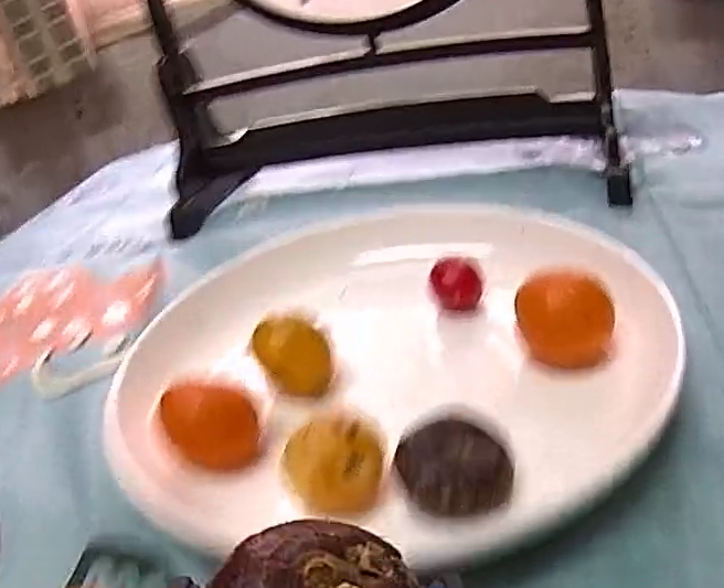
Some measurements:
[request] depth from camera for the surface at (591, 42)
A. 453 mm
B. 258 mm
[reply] A.
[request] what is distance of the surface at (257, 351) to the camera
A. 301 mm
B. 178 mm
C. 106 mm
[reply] A.
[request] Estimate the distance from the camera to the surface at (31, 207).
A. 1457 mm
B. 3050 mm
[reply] A.
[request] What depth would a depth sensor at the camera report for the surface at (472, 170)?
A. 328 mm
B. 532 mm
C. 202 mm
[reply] B.
